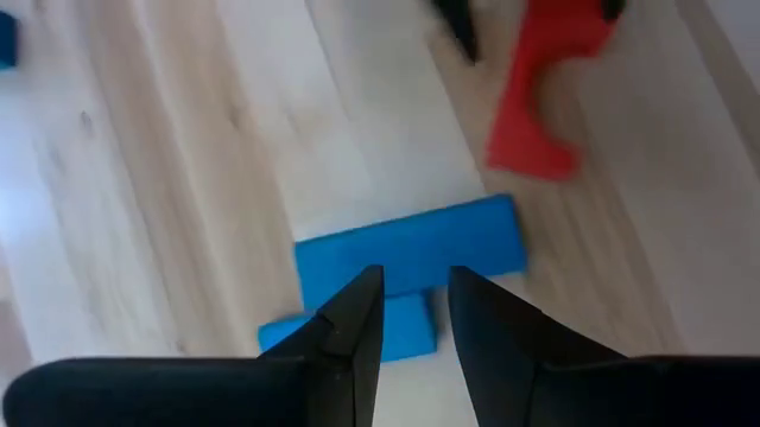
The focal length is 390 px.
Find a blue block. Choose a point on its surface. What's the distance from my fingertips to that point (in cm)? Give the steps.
Where the fingertips would meet: pixel (419, 284), depth ≈ 11.0 cm
Blue block: pixel (463, 235), depth ≈ 14.6 cm
Forward = object depth - fingertip depth = 14.6 - 11.0 = 3.6 cm
Right of the fingertips ≈ 2.0 cm
Down from the fingertips ≈ -1.2 cm
Straight-line distance = sqrt(forward^2 + right^2 + down^2) = sqrt(3.6^2 + 2.0^2 + (-1.2)^2) = 4.3 cm
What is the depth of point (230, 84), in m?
0.187
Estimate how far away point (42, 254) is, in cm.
21.3
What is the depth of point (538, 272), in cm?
15.3
